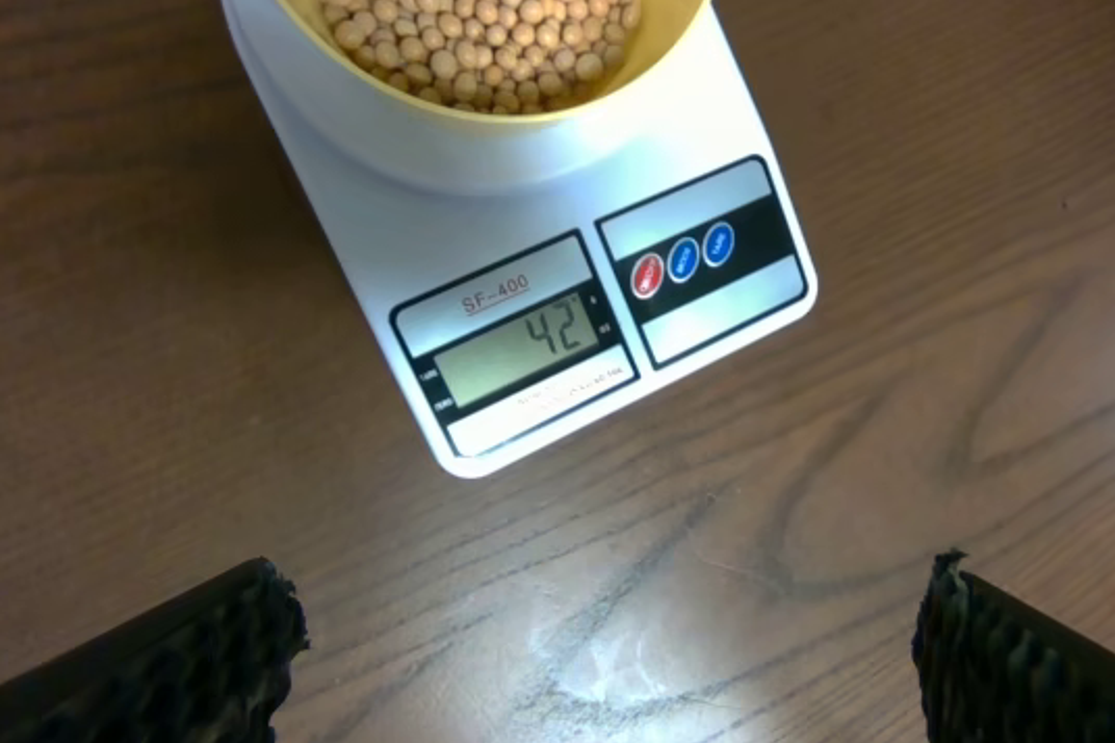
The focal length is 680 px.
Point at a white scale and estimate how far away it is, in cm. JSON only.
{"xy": [558, 286], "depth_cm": 22.3}
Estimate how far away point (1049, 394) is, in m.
0.297
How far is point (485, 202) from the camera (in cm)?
21.4
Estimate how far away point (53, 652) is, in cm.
20.4
